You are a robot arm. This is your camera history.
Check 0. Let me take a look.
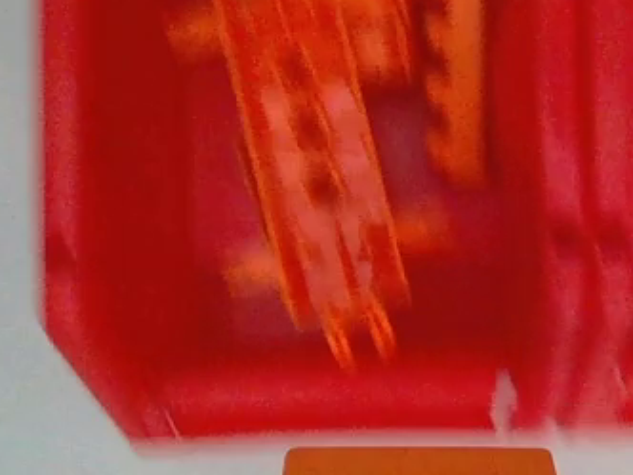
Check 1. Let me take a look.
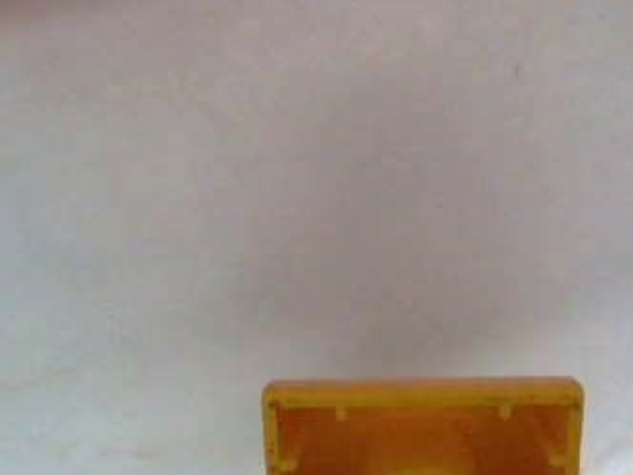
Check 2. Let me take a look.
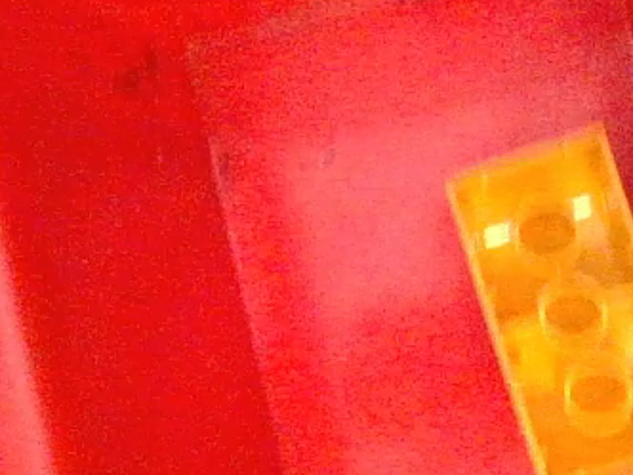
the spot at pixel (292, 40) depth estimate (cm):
16.8
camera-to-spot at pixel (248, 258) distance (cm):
17.3
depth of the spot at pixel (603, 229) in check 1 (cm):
12.7
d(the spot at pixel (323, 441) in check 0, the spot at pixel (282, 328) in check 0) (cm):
4.1
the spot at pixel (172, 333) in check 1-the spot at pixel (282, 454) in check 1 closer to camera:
spot at pixel (282, 454) in check 1
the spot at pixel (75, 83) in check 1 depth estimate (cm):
13.1
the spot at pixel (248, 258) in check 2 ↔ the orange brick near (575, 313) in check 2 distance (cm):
7.4
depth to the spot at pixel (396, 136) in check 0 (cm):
23.4
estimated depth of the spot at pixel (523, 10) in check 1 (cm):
12.3
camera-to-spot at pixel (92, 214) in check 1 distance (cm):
13.4
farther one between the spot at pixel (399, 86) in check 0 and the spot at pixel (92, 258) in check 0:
spot at pixel (399, 86) in check 0
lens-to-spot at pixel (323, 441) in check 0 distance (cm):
21.4
